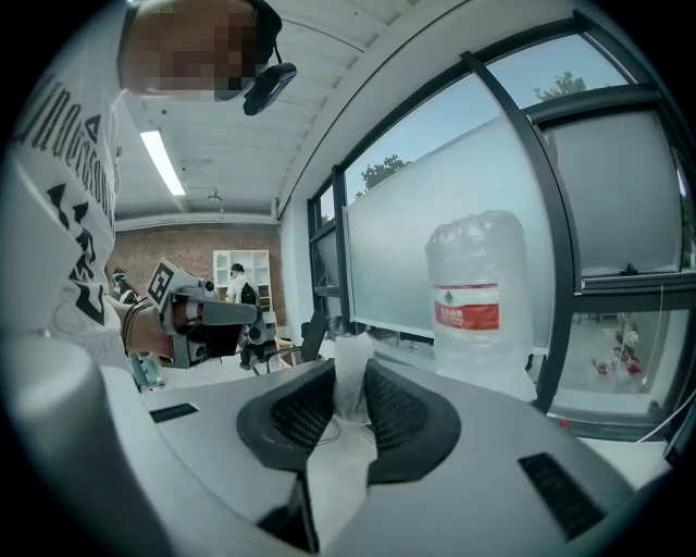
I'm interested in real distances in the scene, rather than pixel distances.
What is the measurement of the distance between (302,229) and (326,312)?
1.377 m

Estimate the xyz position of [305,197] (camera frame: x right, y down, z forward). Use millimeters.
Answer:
(-758, -1360, 2488)

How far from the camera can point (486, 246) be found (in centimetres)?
28.1

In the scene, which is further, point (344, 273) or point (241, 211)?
point (241, 211)

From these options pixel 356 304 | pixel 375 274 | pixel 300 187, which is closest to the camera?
pixel 375 274

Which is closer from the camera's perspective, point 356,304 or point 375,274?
point 375,274

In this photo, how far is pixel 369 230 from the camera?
1476 millimetres

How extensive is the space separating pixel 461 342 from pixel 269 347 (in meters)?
3.206

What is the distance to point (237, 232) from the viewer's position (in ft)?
9.084

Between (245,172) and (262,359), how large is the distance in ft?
9.455

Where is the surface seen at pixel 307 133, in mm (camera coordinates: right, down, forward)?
(-497, -1664, 1465)

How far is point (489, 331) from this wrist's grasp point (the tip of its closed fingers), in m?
0.341

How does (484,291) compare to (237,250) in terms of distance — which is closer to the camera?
(484,291)

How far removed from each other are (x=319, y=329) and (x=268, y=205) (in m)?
2.956

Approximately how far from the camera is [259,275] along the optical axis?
284.7 cm

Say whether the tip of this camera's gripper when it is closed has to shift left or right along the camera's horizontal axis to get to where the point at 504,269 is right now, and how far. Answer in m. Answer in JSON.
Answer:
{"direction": "right", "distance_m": 0.317}

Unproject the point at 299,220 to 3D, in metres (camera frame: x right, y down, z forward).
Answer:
(-0.828, -0.960, 2.491)

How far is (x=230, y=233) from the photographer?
2692mm

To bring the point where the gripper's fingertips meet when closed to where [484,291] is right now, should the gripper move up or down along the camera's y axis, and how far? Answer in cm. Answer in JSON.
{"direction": "up", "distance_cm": 3.0}

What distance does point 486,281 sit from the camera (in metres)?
0.280

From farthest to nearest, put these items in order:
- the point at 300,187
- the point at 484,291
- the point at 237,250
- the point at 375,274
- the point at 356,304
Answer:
the point at 237,250, the point at 300,187, the point at 356,304, the point at 375,274, the point at 484,291

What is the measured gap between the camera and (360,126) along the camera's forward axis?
3.928 feet

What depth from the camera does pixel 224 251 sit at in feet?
8.173

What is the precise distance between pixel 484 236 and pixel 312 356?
3.446ft

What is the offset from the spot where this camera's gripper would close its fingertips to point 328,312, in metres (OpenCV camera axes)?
(-0.322, 0.435, 2.292)

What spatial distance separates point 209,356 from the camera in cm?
21.4

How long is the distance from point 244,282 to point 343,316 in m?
1.547
